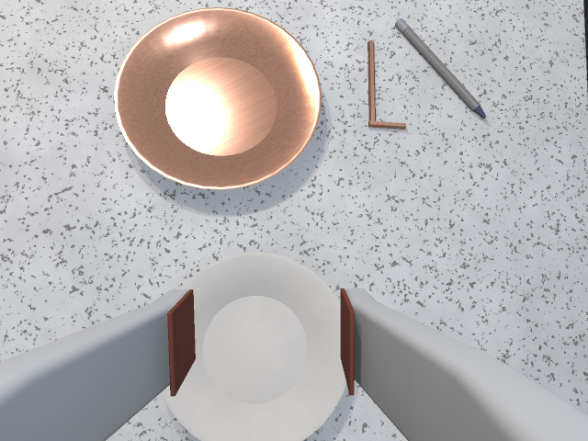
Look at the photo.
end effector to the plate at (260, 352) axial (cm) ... 18
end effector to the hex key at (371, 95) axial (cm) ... 27
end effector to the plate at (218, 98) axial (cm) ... 25
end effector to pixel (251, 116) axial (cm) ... 25
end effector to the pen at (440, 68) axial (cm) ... 28
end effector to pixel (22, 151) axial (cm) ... 23
